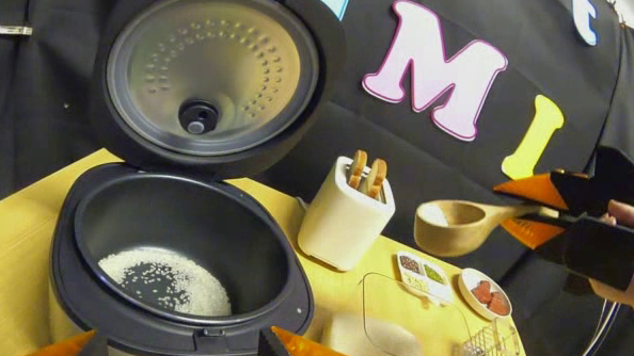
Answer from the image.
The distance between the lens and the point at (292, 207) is 0.77 metres.
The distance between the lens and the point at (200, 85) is 0.31 metres.
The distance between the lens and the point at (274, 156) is 0.39 metres.
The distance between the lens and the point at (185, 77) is 0.29 metres.
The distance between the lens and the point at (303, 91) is 0.34 metres.
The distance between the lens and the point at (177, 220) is 0.36 metres.
